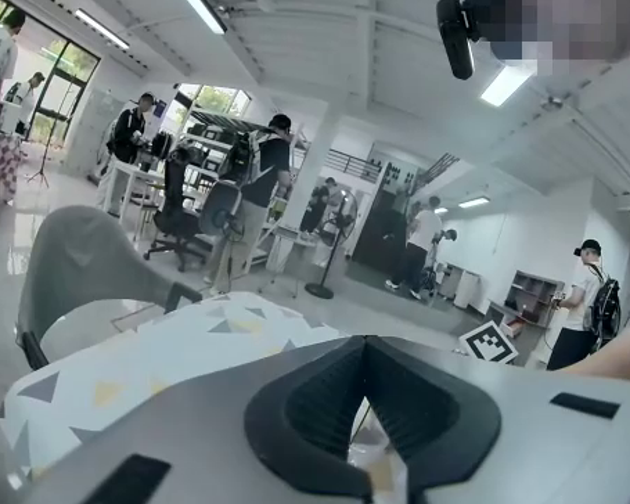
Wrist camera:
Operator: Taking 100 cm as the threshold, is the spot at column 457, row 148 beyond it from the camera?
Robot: Yep
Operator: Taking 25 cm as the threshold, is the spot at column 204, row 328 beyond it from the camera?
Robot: Yep
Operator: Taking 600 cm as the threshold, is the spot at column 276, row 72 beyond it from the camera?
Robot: Nope
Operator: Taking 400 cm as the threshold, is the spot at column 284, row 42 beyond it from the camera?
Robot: Nope
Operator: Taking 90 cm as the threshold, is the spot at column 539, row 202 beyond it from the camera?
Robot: Yep
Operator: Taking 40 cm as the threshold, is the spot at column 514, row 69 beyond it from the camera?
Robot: Yep
